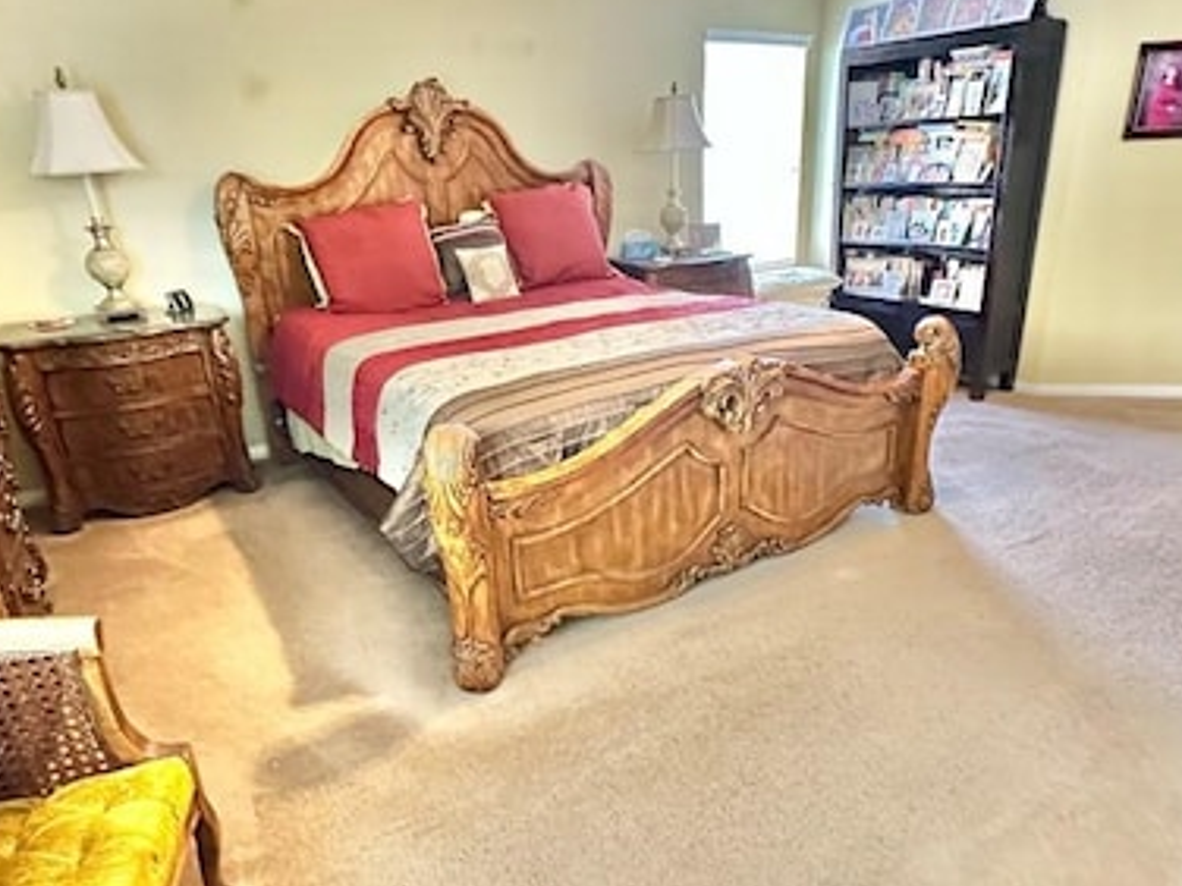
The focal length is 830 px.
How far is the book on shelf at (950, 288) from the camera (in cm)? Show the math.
Opposite edges: (928, 278), (984, 288)
Actual size: about 30.9 cm
Size in pixels = sqrt((984 - 928)^2 + (288 - 278)^2) = 57 px
Distance from the camera = focal length * actual size / size in pixels = 830 * 30.9 / 57 = 449.9 cm
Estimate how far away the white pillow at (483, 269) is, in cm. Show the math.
Opposite edges: (478, 246), (496, 301)
Actual size: about 25.3 cm
Size in pixels = sqrt((496 - 478)^2 + (301 - 246)^2) = 58 px
Distance from the camera = focal length * actual size / size in pixels = 830 * 25.3 / 58 = 362.1 cm
